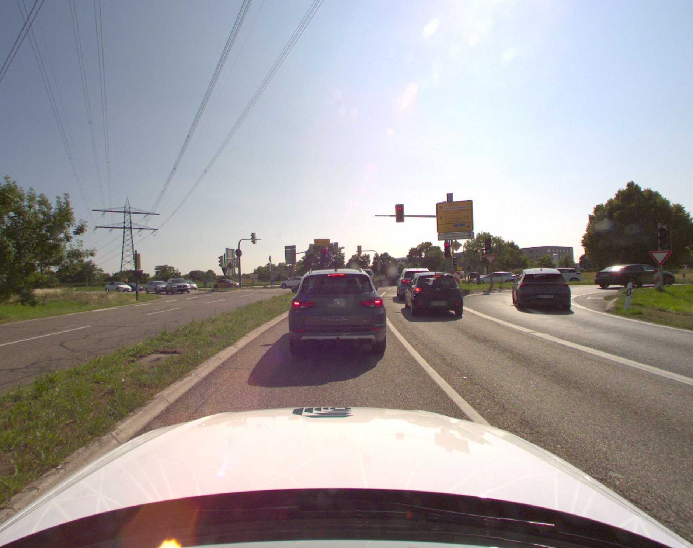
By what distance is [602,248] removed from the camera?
41.8 metres

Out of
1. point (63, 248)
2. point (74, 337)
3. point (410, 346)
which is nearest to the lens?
point (410, 346)

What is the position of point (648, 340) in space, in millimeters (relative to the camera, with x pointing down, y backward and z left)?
(1363, -8045, -6238)

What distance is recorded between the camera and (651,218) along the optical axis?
38.7 metres

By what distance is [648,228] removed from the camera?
3883 centimetres

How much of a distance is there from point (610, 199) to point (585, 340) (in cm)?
4460

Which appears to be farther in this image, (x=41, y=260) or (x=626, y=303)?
(x=41, y=260)

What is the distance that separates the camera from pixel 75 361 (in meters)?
5.90

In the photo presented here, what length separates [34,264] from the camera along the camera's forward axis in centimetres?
1373

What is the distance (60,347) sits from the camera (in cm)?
701

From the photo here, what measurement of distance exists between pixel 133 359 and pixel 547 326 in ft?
32.0

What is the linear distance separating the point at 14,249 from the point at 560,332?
18.6 meters

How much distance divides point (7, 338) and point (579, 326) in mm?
14635

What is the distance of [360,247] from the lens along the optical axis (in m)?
53.6

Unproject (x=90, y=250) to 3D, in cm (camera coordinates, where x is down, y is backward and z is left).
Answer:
(-113, -1634, 1247)

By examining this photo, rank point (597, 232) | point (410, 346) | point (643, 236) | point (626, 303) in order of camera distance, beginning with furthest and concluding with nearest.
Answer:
point (597, 232), point (643, 236), point (626, 303), point (410, 346)

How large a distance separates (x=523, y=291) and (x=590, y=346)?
7078 millimetres

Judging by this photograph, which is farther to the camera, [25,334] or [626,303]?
[626,303]

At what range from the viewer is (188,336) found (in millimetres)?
7504

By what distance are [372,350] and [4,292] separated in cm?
1667

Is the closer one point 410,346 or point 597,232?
point 410,346

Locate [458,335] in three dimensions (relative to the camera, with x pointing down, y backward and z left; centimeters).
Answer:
(140, -854, -254)

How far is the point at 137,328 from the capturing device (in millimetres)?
9818
